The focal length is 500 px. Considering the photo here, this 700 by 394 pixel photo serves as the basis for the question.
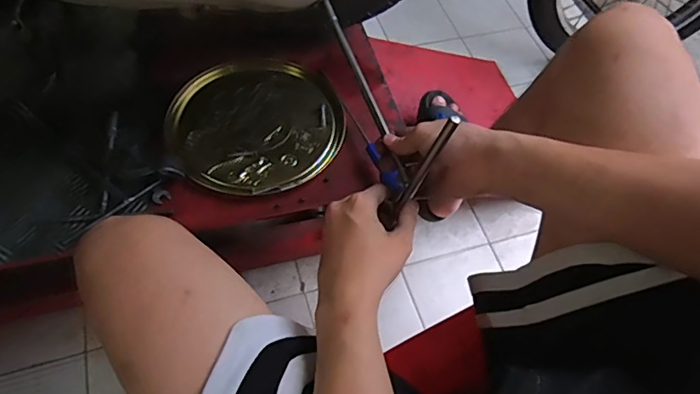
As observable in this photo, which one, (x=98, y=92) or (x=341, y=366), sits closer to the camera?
(x=341, y=366)

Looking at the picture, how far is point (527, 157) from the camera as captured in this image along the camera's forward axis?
1.336 feet

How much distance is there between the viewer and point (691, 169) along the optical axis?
34.6cm

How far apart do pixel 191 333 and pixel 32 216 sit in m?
0.432

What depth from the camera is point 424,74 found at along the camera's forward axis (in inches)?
44.57

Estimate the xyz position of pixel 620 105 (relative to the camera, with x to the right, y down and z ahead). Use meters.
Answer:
(0.227, -0.077, 0.418)

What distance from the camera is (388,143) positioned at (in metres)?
0.505

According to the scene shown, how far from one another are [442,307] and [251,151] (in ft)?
1.623

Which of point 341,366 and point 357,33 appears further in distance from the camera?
point 357,33

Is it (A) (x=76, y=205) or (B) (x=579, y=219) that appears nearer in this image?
(B) (x=579, y=219)

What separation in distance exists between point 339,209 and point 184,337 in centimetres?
16.5

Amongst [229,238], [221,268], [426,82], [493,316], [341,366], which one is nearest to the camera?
[341,366]

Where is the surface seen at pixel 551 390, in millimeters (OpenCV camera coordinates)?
(140, 134, 345)

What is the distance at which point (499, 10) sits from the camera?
57.45 inches

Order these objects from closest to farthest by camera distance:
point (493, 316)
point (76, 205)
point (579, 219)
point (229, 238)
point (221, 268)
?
point (579, 219) < point (221, 268) < point (493, 316) < point (76, 205) < point (229, 238)

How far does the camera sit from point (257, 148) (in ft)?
2.466

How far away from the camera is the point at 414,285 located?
0.988 metres

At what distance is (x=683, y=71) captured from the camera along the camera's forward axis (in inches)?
16.89

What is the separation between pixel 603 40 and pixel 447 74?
2.460 ft

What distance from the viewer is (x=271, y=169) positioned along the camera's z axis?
718 millimetres

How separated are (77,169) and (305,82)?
36.0 centimetres

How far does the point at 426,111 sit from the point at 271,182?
38.4 cm

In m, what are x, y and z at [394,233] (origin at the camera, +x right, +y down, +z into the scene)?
(0.039, 0.032, 0.435)
